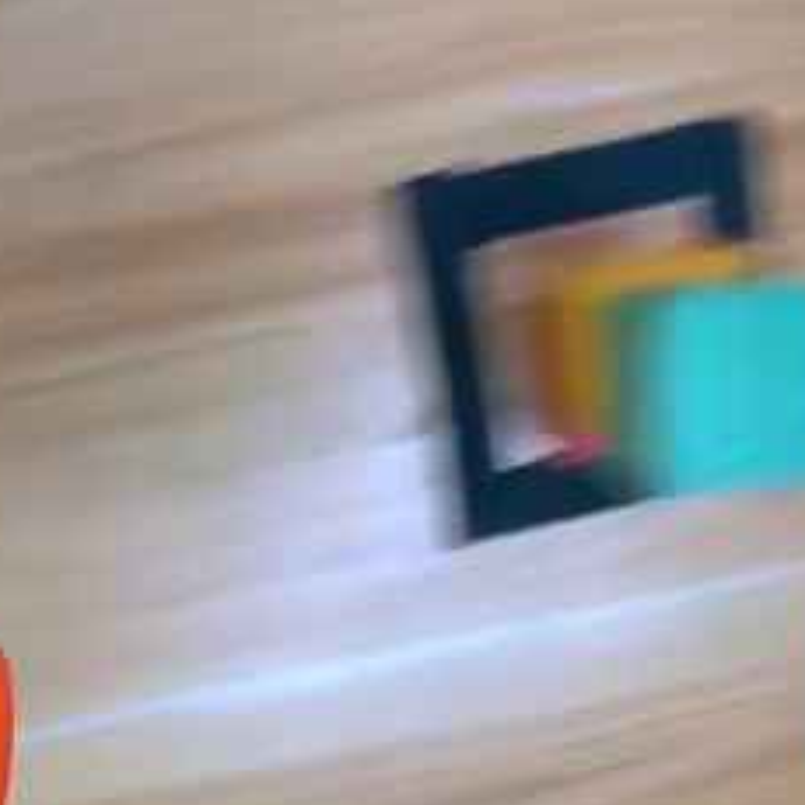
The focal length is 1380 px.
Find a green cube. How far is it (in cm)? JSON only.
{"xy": [740, 372], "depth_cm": 27.3}
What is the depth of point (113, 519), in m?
0.389
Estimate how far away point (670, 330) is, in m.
0.271
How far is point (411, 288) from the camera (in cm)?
37.9
